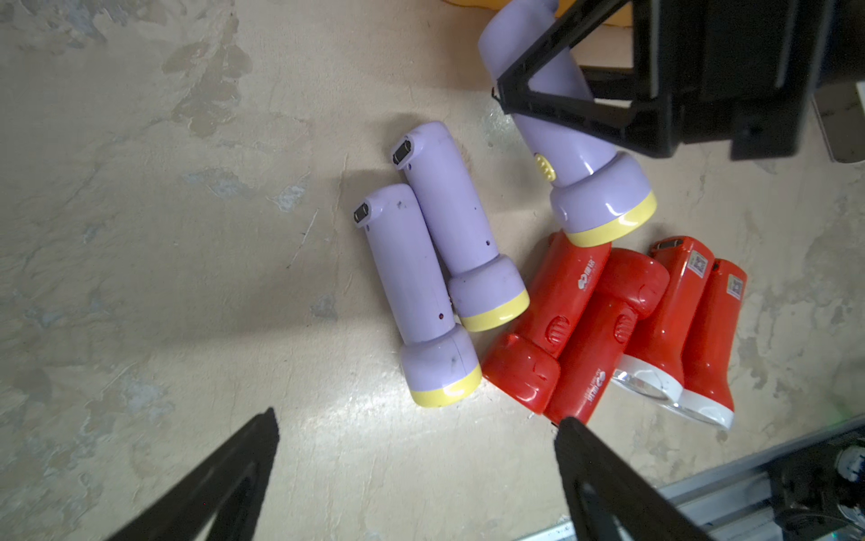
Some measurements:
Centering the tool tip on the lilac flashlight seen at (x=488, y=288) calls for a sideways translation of 39 mm to the right.
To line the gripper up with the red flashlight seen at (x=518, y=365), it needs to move 59 mm to the right.
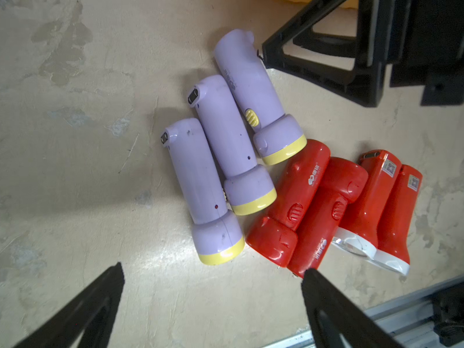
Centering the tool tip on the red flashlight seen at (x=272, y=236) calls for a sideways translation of 53 mm to the right.
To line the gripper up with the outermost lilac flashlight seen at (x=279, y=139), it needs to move 59 mm to the right.
